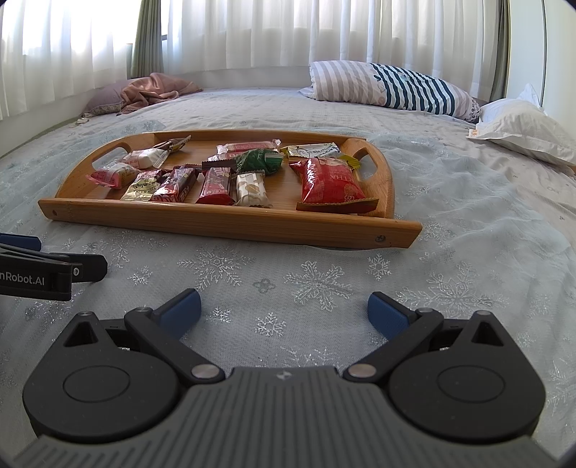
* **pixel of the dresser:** not visible
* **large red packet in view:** yes
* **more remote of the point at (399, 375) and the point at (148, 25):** the point at (148, 25)
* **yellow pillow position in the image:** no yellow pillow visible
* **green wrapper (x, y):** (261, 160)
